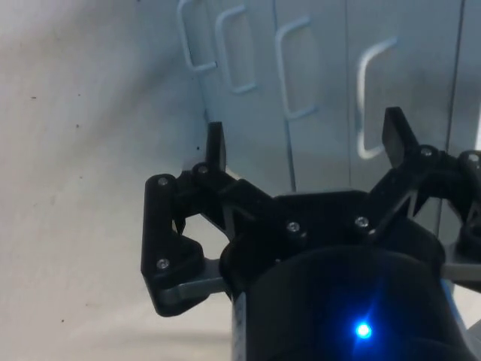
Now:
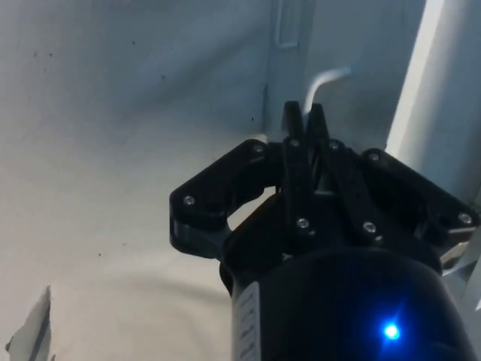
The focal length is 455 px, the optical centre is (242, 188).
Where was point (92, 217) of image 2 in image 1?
[41, 284]
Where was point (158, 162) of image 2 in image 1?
[102, 213]
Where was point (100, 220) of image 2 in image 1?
[52, 285]
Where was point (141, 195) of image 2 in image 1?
[92, 250]
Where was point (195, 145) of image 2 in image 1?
[139, 187]
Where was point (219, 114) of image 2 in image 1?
[158, 150]
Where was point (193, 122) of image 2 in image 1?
[130, 165]
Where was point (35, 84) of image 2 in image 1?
out of view
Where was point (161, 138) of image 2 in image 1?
[97, 187]
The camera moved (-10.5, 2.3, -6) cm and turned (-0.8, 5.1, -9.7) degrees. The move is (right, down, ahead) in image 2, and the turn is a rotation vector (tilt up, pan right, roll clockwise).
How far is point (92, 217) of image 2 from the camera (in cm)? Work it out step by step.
In image 1: (41, 284)
Lens distortion: small
Corrected for the turn = (41, 284) rotated by (0.8, -5.1, 9.7) degrees = (-22, 241)
Shift in x = -22 − 92 = -114 px
Pixels from centre = -22 − 242 = -264 px
Depth = (focal length × move right − pixels from centre × move ahead) ÷ shift = (455 × (-10.5) − (-264) × (-6)) ÷ (-114) = (-4777.5 − 1584) ÷ (-114) = -6361.5 ÷ (-114) = 55.8 cm
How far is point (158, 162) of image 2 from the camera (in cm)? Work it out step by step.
In image 1: (102, 213)
Lens distortion: small
Corrected for the turn = (102, 213) rotated by (0.8, -5.1, 9.7) degrees = (55, 179)
Shift in x = 55 − 158 = -103 px
Pixels from centre = 55 − 242 = -187 px
Depth = (focal length × move right − pixels from centre × move ahead) ÷ shift = (455 × (-10.5) − (-187) × (-6)) ÷ (-103) = (-4777.5 − 1122) ÷ (-103) = -5899.5 ÷ (-103) = 57.3 cm
